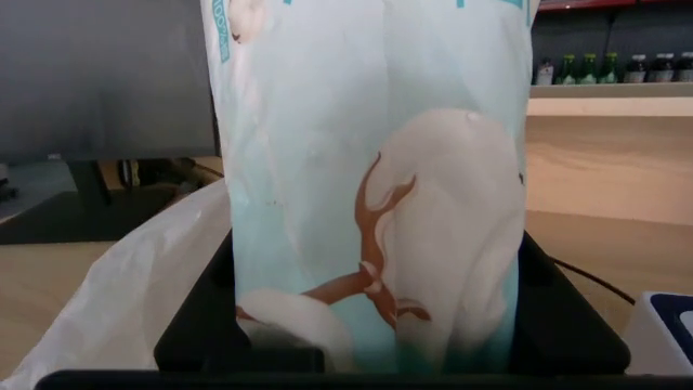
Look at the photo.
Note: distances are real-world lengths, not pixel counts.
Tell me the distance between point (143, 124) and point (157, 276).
Just about 431 millimetres.
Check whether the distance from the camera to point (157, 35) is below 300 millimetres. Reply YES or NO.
NO
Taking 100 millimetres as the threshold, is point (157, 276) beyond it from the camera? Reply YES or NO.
YES
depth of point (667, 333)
226 millimetres.
